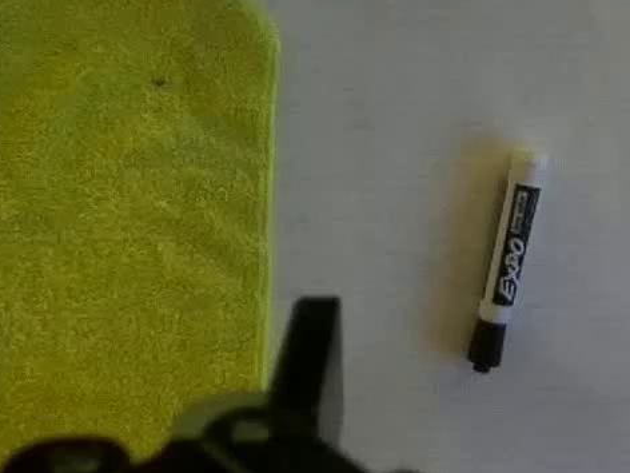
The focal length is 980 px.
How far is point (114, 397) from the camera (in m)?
0.502
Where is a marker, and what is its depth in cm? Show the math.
Position in the image: (527, 169)
Endpoints: (482, 371), (531, 151)
Apparent span = √((531 - 482)² + (371 - 151)²) = 225 px
Real span ≈ 12.1 cm
Depth = focal length × real span / apparent span = 980 × 12.1 / 225 = 52.7 cm
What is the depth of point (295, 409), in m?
0.121
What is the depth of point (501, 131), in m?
0.514
